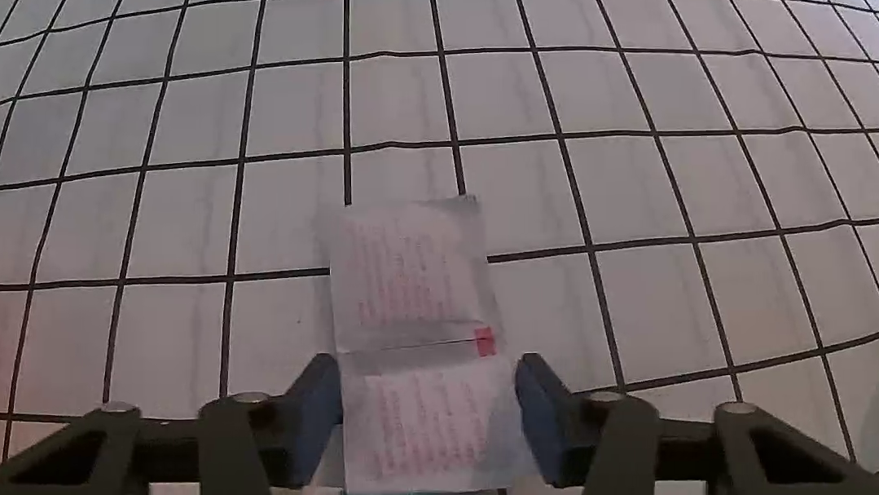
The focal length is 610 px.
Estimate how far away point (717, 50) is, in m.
0.25
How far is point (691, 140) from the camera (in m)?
0.22
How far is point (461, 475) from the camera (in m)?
0.15
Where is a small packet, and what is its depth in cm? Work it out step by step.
Position in the image: (408, 266)
Endpoints: (331, 289), (487, 275)
Size in pixels = √((487 − 331)² + (289 − 275)²) = 157 px
Actual size ≈ 4.8 cm
Distance from the camera = focal length × actual size ÷ size in pixels = 610 × 4.8 ÷ 157 = 18.6 cm
